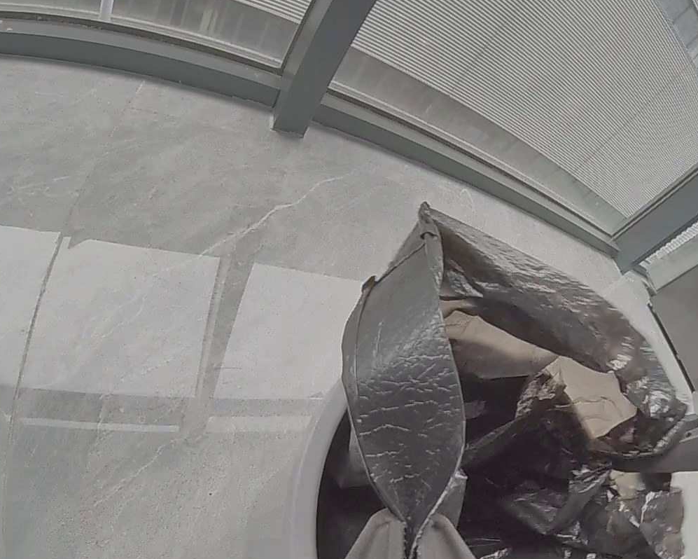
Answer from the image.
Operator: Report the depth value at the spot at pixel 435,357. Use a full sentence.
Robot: By my estimate, the spot at pixel 435,357 is 81 mm from the camera.
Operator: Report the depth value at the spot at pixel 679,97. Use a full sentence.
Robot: By my estimate, the spot at pixel 679,97 is 794 mm from the camera.
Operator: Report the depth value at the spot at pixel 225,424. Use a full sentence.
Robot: By my estimate, the spot at pixel 225,424 is 353 mm from the camera.
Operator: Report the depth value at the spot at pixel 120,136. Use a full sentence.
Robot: By my estimate, the spot at pixel 120,136 is 506 mm from the camera.
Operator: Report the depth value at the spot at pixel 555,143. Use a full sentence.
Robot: By my estimate, the spot at pixel 555,143 is 949 mm from the camera.
